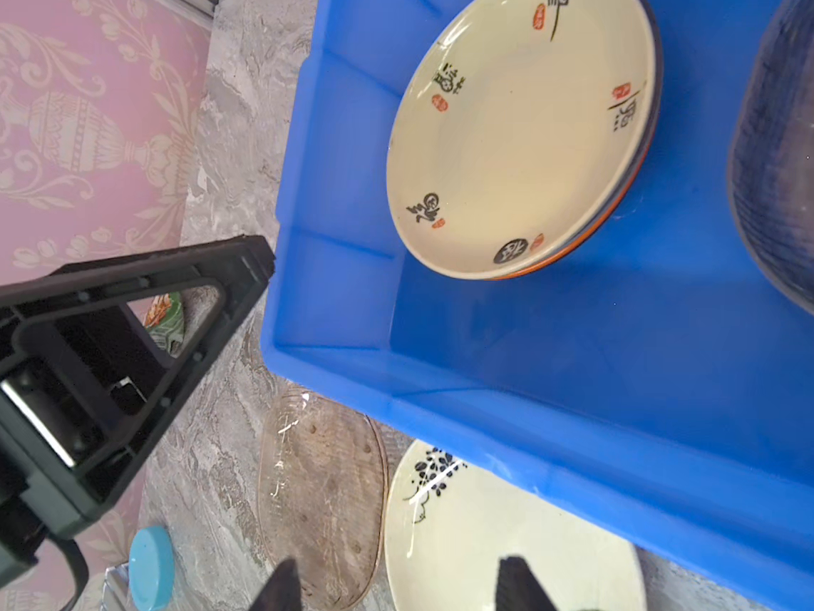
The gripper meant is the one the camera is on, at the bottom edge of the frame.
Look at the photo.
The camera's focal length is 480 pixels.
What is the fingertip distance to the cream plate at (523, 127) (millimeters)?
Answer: Around 220 millimeters, I'd say.
